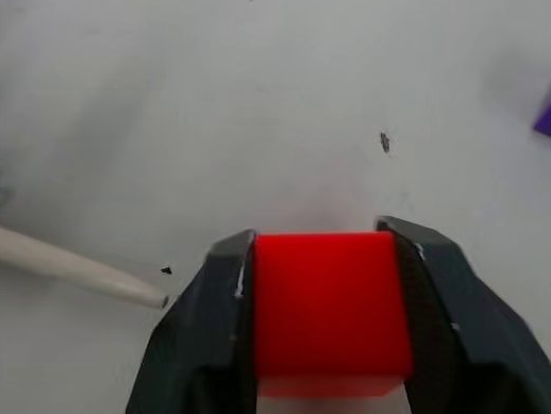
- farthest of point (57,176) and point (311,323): Point (57,176).
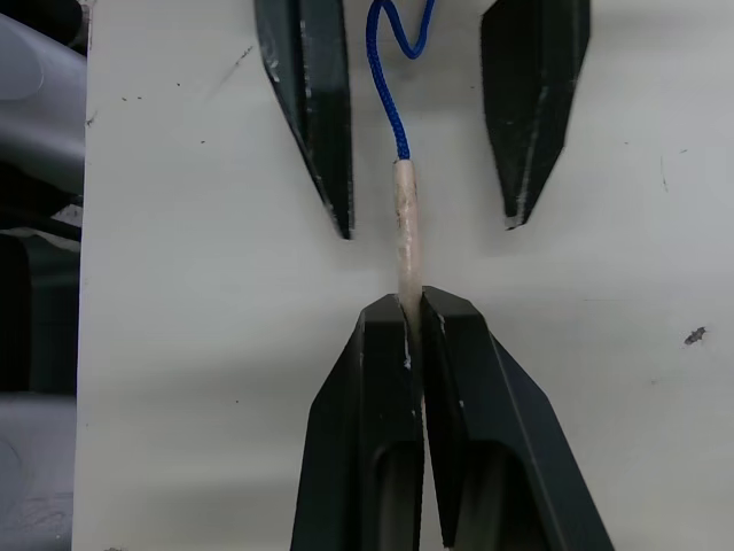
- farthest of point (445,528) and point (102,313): Point (102,313).
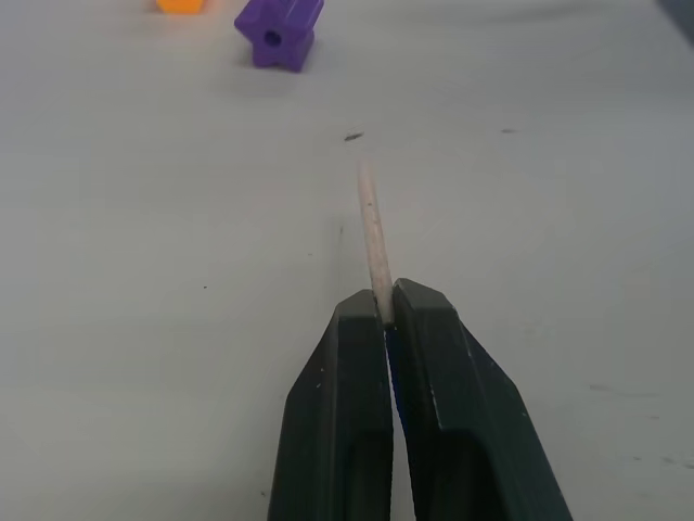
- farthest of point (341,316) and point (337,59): Point (337,59).
